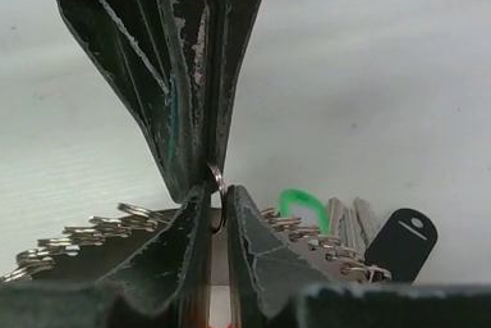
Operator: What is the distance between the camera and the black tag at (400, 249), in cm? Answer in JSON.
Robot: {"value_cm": 21.3}
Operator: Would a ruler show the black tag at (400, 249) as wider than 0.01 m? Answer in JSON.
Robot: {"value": true}
